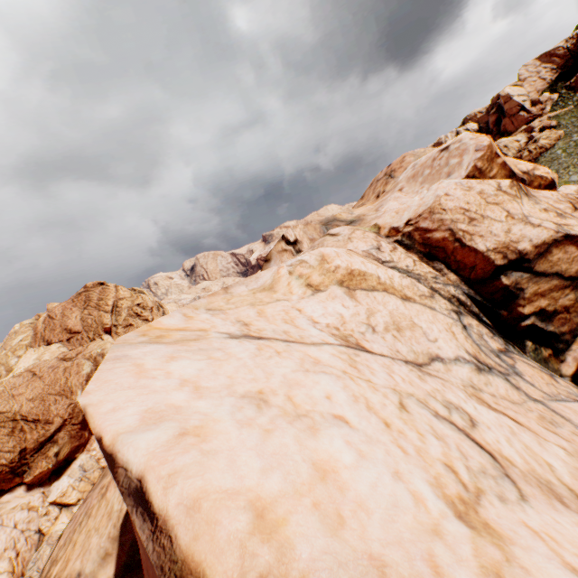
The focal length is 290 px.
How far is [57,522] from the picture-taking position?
1630 inches

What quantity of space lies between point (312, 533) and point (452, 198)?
13.9 meters

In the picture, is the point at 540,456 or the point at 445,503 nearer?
the point at 445,503

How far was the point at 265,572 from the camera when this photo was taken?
1.77m

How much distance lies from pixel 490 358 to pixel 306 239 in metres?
12.3

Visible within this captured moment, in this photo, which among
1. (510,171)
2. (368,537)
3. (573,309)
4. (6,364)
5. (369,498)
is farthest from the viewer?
(6,364)

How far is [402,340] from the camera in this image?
25.0ft

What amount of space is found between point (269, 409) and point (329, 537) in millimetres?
1379

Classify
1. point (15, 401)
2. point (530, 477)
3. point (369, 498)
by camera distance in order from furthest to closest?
point (15, 401), point (530, 477), point (369, 498)

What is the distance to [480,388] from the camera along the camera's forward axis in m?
6.97

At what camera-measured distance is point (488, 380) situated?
24.7ft

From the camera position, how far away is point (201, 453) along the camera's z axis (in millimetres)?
2500

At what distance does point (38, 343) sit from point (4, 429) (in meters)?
18.3

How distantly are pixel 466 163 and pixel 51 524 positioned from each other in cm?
6449

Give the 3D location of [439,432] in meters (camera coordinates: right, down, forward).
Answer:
(2.22, 2.12, 4.27)

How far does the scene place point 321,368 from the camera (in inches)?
183

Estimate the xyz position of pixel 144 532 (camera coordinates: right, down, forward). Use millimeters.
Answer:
(-1054, 1770, 2102)

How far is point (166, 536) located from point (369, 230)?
14231mm

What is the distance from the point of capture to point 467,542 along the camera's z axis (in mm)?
2535

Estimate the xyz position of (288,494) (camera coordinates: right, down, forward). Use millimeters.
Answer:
(-4, 1626, 2287)

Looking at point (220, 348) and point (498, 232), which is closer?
point (220, 348)

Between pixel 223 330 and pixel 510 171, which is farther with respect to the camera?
pixel 510 171

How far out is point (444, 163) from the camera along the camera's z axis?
16641mm
